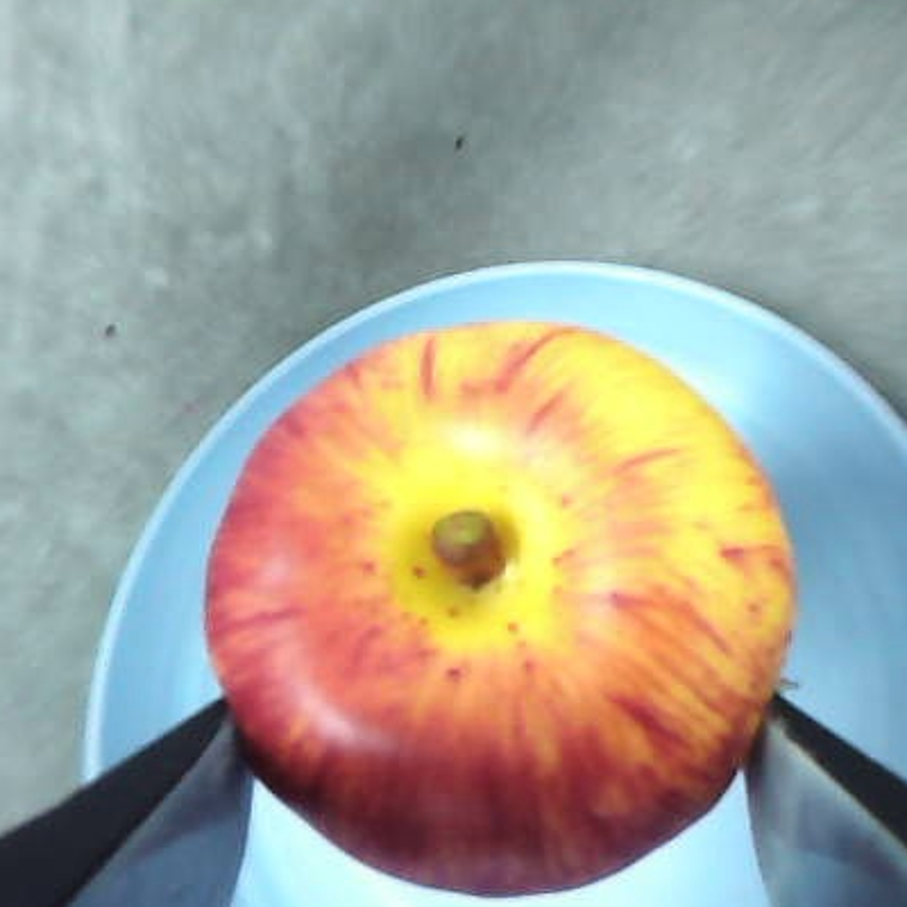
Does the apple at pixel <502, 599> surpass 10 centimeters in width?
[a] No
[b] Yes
[a] No

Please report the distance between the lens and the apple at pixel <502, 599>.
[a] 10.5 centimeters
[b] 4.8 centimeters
[a] 10.5 centimeters

